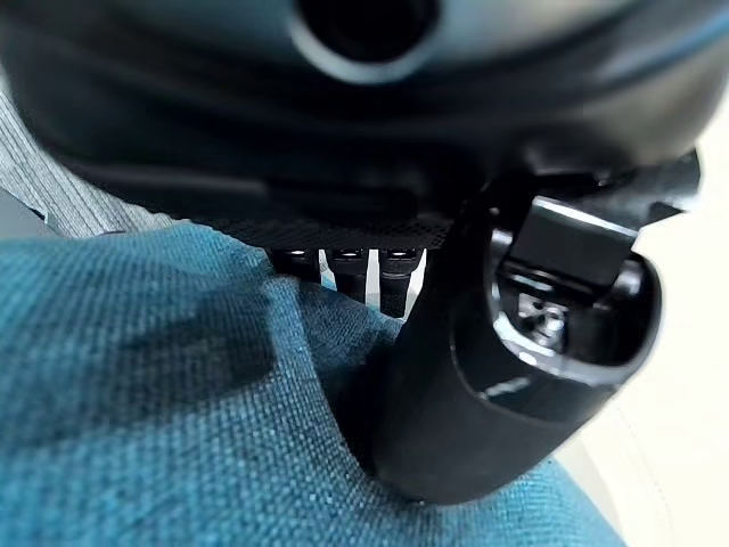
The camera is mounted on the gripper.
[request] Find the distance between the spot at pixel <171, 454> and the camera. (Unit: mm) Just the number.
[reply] 61
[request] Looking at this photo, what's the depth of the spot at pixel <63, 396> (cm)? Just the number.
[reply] 6.1
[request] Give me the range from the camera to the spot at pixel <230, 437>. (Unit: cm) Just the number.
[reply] 6.6
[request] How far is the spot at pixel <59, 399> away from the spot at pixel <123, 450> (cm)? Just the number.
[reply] 1.4
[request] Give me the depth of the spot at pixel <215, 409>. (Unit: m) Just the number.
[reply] 0.068
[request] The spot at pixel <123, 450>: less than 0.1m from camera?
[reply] Yes.
